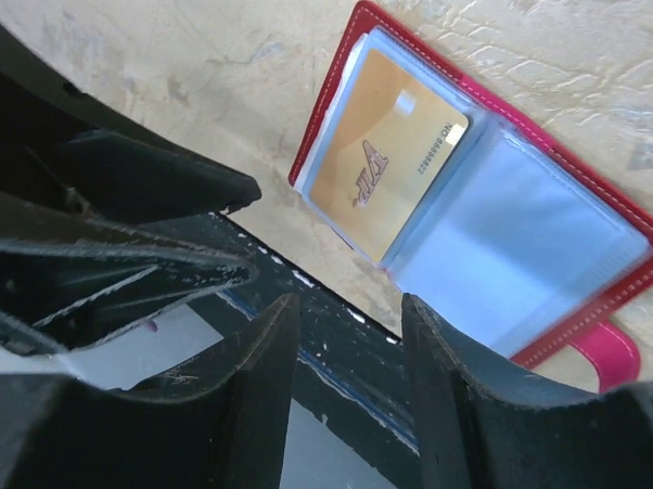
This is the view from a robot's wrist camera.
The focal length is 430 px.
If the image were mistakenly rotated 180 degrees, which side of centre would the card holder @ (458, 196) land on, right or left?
Left
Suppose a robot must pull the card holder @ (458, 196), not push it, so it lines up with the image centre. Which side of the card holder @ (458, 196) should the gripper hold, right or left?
Left
